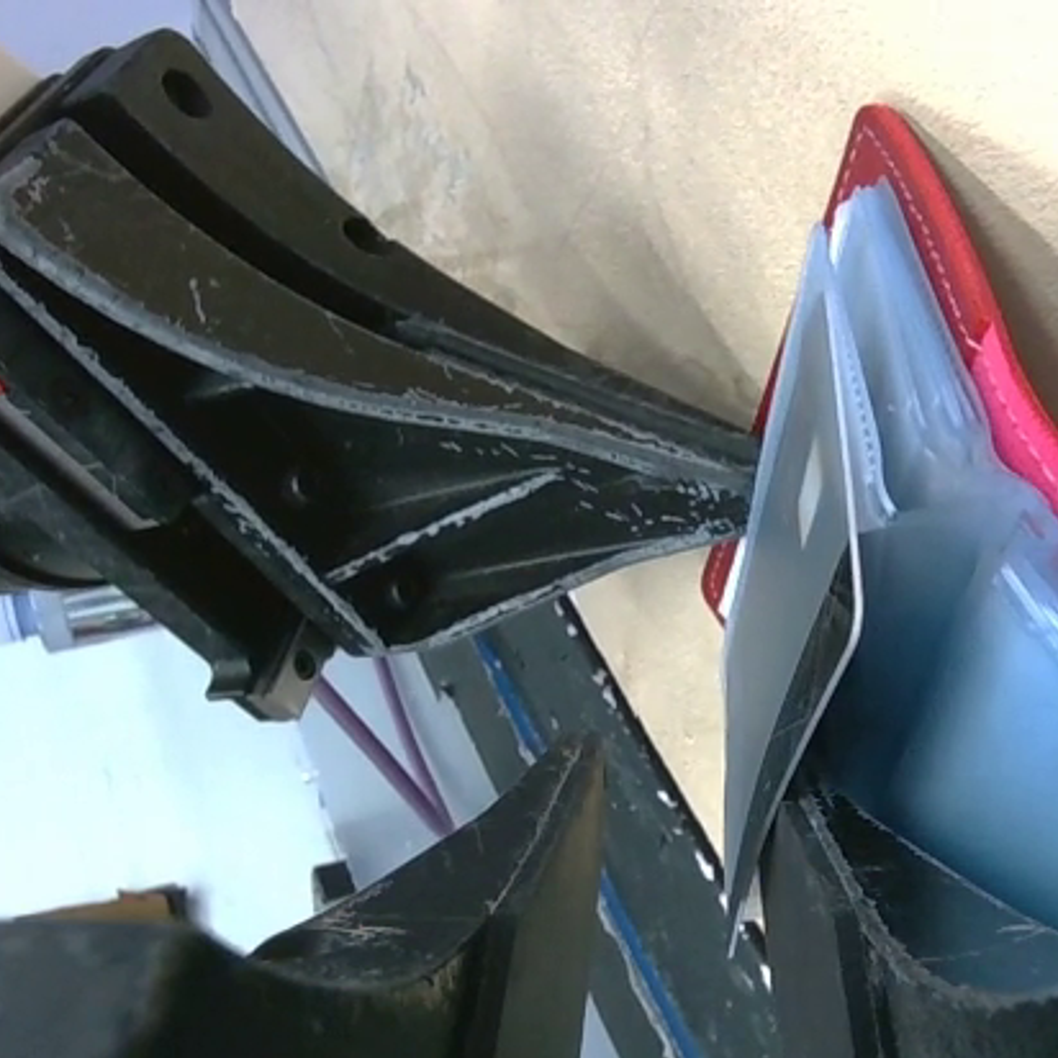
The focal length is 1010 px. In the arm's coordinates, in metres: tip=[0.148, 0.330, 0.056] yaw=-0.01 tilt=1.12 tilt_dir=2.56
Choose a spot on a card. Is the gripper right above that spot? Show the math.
Card: at (797, 604)
Where the gripper would land: (899, 692)
Error right in the image: about 0.014 m, ignoring height (the point only appears left of the landing spot because of the viewpoint)
Error up in the image: about 0.025 m
Image right, in the arm's axes = (cos(yaw), sin(yaw)) = (cos(-0.01), sin(-0.01)) = (1.000, -0.010)
Image up, in the arm's axes = (-sin(yaw), cos(yaw)) = (0.010, 1.000)
Move = error right * image right + error up * image up = 0.014 * (1.000, -0.010) + 0.025 * (0.010, 1.000) = (0.014, 0.025) m
Goal = tip + move = (0.148, 0.330) + (0.014, 0.025) = (0.162, 0.355) m
Length of the move = sqrt(0.014^2 + 0.025^2) = 0.029 m
Lined up (within 0.02 m)? 0.029 >= 0.02, so no
